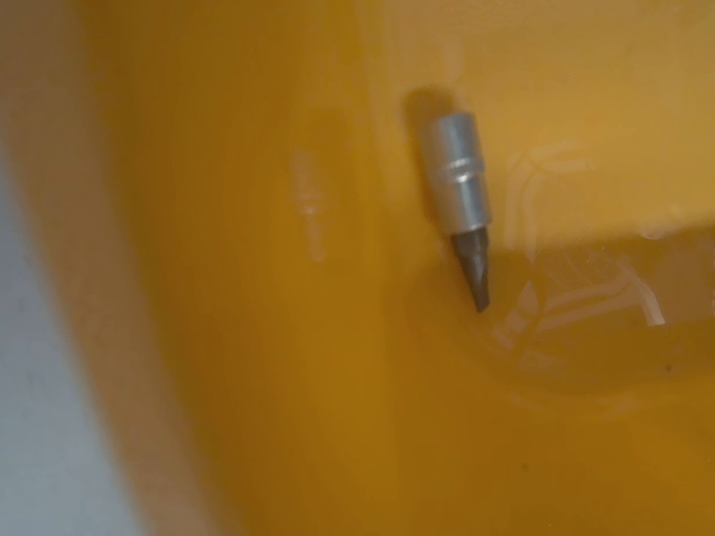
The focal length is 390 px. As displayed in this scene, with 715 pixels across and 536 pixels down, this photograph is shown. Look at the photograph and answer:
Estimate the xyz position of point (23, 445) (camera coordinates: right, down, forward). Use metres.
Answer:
(-0.079, 0.040, 0.098)

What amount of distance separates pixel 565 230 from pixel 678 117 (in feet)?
0.096

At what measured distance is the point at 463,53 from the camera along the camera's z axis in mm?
79

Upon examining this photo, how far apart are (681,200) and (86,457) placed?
0.479ft

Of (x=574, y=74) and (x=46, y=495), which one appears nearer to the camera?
(x=574, y=74)

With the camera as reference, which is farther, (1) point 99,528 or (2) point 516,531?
(1) point 99,528

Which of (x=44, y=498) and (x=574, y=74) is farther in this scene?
(x=44, y=498)

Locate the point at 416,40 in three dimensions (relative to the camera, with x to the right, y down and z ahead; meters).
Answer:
(0.012, -0.041, 0.080)

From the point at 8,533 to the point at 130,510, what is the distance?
0.106 feet

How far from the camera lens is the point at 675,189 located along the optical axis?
7.7 cm

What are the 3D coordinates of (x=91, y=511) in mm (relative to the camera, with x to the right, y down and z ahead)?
(-65, 57, 99)

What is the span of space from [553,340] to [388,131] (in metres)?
0.057

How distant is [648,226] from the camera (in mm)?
79

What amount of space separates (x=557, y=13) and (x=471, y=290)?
2.09 inches

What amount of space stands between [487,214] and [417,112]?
0.024 metres

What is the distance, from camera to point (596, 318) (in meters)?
0.083

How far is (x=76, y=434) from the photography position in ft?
0.318

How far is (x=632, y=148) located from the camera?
0.077 metres

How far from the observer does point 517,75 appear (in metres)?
0.078

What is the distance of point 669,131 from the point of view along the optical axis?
0.249ft

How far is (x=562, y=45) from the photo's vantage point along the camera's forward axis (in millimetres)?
77
